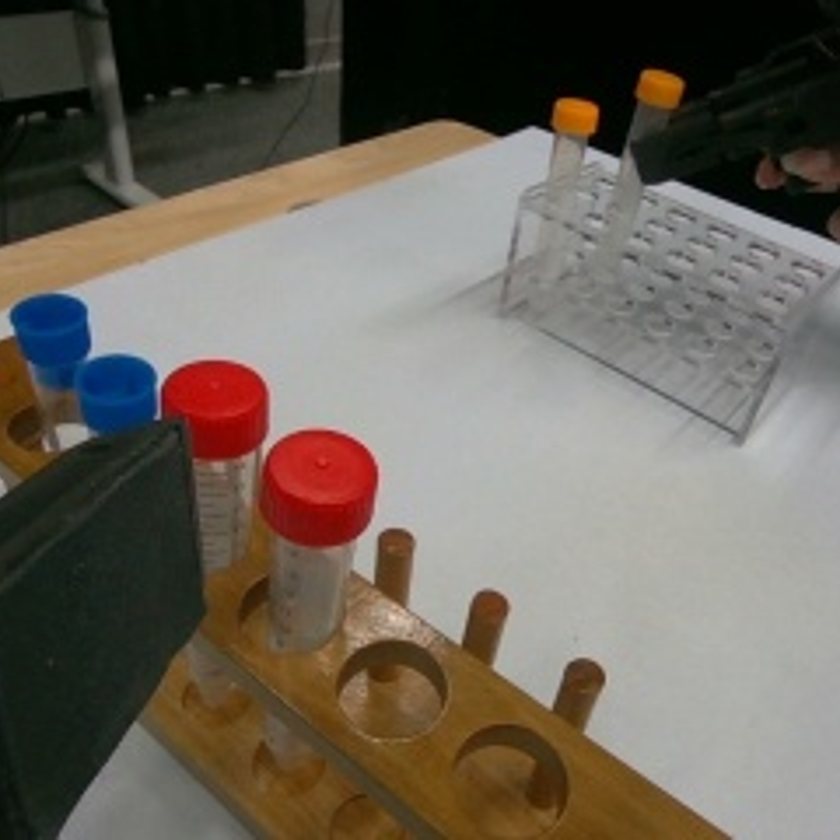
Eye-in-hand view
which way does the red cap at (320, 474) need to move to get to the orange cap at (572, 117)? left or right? Right.
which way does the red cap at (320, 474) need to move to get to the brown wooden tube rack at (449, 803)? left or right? Right.
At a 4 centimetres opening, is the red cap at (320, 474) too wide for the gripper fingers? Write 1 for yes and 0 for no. 0
